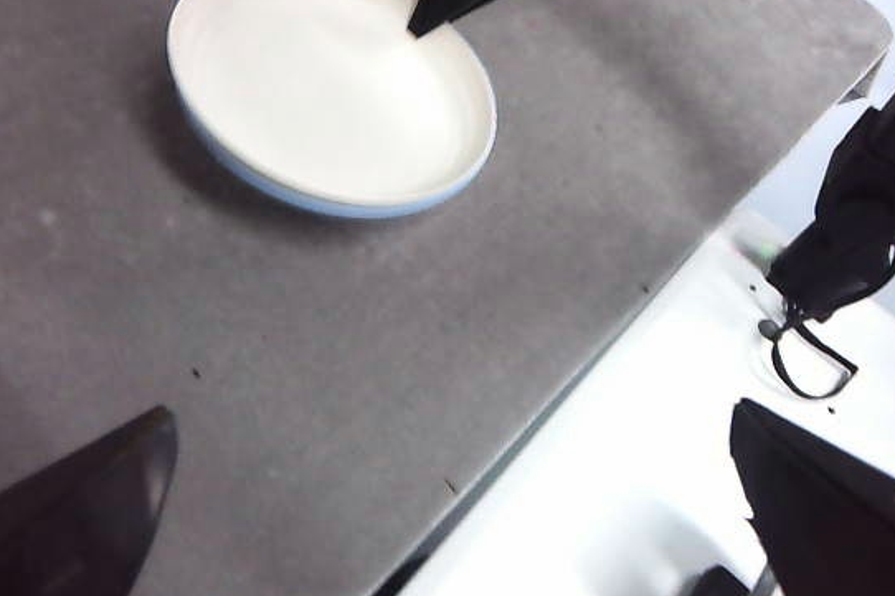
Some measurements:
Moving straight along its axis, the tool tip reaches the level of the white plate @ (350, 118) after 43.2 cm.
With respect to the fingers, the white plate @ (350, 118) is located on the left.
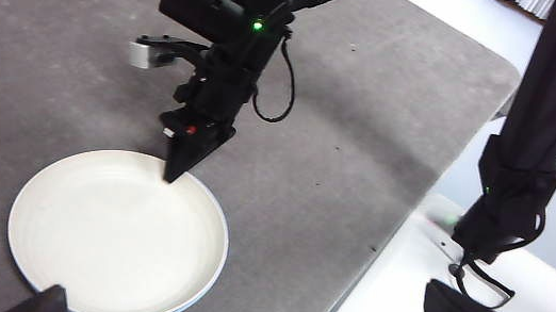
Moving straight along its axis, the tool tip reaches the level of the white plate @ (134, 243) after 33.5 cm.
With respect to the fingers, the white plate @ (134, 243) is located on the left.
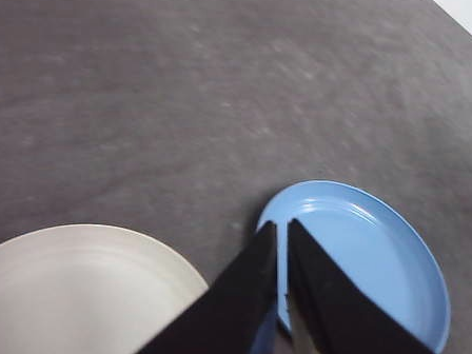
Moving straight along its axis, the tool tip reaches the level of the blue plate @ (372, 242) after 32.9 cm.
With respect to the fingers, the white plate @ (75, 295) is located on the left.
